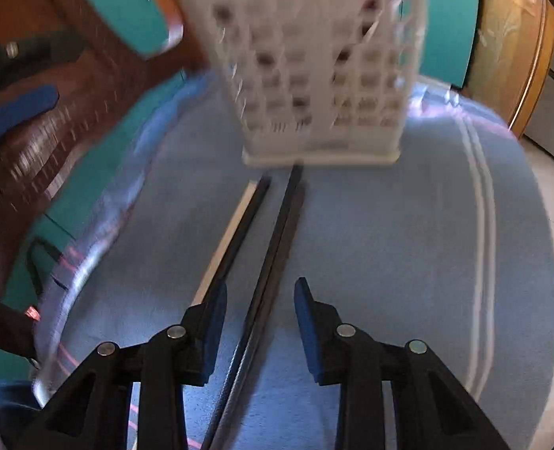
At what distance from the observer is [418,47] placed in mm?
103

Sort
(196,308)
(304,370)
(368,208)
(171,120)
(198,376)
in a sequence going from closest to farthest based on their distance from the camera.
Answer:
1. (198,376)
2. (196,308)
3. (304,370)
4. (368,208)
5. (171,120)

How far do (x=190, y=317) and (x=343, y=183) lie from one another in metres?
0.135

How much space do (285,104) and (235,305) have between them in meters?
0.139

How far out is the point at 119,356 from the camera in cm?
6.2

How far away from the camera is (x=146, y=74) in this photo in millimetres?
167

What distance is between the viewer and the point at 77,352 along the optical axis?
0.117 m

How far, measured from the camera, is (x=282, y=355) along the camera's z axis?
0.385ft

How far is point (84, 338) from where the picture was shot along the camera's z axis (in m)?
0.123

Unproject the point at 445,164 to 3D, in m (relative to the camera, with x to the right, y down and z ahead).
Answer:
(0.143, -0.051, 0.165)

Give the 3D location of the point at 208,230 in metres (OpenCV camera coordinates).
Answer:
(-0.047, 0.004, 0.163)

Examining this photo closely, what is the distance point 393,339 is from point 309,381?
0.051 m

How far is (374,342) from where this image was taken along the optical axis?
0.235 ft

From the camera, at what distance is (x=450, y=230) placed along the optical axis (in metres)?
0.139

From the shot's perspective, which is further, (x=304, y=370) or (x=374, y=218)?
(x=374, y=218)

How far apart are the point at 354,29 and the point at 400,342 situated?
0.181 m
